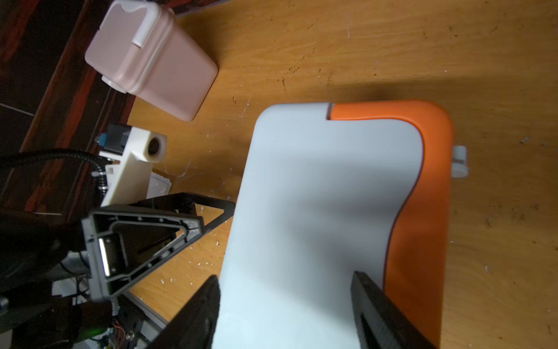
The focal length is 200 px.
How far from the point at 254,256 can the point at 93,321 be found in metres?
0.455

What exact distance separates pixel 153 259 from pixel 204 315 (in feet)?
0.357

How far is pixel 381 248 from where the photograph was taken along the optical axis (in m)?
0.117

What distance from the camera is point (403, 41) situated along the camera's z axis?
0.973 ft

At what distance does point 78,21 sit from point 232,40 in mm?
449

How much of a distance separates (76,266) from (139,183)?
8.6 centimetres

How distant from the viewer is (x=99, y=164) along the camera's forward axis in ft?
0.681

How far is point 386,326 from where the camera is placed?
0.068m

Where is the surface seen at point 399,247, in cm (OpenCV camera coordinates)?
(6.8, 4.0, 11.3)

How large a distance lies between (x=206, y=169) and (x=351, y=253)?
35.5 centimetres

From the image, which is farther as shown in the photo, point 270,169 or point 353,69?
point 353,69

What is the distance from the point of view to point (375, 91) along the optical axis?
0.297 metres

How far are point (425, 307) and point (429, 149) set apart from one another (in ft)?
0.269

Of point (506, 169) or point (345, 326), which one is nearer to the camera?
point (345, 326)

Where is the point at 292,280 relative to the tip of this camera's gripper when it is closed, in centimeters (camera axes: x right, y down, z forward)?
(0.6, 1.8, 3.8)

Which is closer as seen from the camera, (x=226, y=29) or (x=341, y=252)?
(x=341, y=252)

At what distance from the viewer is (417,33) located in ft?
0.953

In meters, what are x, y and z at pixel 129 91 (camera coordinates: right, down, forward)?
(-0.282, -0.140, 0.358)

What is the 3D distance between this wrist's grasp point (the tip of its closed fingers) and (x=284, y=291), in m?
0.046

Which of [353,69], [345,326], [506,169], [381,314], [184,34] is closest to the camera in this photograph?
[381,314]

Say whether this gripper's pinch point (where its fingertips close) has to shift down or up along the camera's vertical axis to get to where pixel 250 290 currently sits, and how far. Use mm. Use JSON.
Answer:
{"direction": "down", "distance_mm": 31}

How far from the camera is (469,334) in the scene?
0.653ft

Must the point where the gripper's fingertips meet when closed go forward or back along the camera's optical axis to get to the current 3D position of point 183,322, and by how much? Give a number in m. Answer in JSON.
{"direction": "back", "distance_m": 0.028}

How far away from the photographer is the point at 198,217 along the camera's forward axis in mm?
169

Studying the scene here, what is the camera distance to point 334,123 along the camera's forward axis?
5.79 inches

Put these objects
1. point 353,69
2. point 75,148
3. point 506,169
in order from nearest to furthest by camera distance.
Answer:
point 506,169, point 353,69, point 75,148

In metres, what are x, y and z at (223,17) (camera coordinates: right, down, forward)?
(-0.155, -0.380, 0.512)
